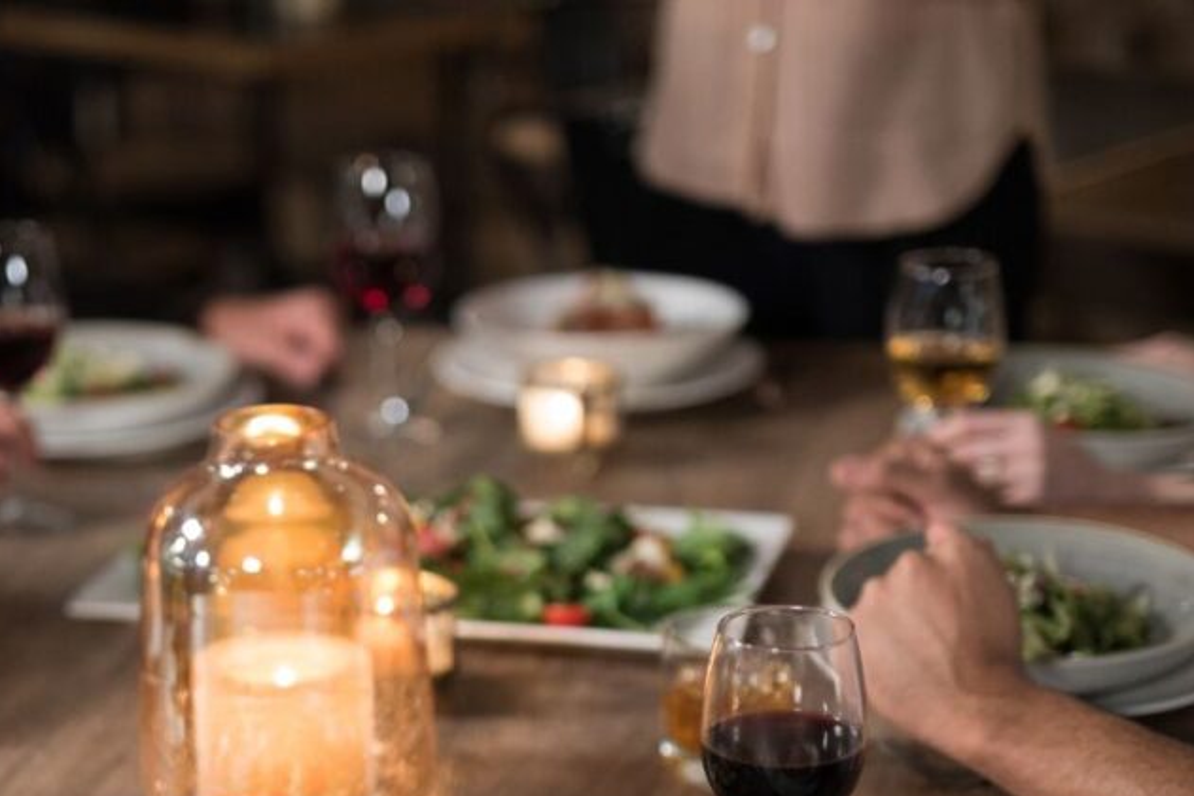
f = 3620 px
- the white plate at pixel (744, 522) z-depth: 2.3 m
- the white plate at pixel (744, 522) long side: 0.4 m
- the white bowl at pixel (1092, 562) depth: 2.1 m
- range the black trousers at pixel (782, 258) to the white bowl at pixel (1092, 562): 1.2 m
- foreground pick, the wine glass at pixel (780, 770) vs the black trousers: the wine glass
